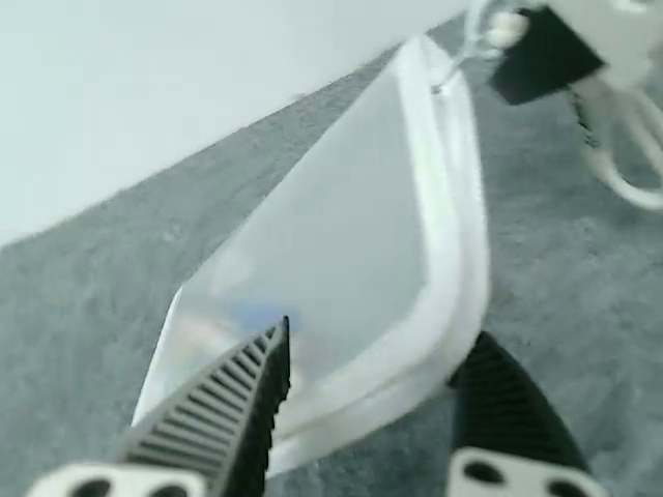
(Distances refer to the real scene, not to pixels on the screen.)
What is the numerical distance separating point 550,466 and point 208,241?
0.880 feet

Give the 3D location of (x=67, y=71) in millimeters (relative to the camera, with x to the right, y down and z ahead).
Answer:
(-203, -140, 361)

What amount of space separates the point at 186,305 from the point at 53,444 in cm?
9.7

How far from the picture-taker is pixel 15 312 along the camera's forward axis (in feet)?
1.05

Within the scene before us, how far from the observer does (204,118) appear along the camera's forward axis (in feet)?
1.40

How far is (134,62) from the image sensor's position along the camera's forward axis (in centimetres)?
38.0

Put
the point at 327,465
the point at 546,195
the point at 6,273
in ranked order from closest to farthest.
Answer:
1. the point at 327,465
2. the point at 546,195
3. the point at 6,273

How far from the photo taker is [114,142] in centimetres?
40.2

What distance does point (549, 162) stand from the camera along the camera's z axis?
27.0cm

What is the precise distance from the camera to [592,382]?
0.634ft

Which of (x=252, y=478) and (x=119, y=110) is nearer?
(x=252, y=478)

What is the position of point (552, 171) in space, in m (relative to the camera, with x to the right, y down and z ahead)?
(0.125, -0.047, 0.265)

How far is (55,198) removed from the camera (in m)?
0.40

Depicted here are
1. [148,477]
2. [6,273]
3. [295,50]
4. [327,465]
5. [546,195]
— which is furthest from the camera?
[295,50]

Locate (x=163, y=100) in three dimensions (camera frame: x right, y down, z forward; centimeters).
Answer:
(-14.6, -13.2, 40.5)

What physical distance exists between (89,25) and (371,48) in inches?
9.87

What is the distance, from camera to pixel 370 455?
0.20 meters

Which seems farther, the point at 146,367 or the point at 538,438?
the point at 146,367

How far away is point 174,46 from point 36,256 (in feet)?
0.66

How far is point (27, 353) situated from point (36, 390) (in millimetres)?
33

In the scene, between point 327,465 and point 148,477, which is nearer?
point 148,477

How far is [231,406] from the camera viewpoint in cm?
9.2

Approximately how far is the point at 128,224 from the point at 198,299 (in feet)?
0.37
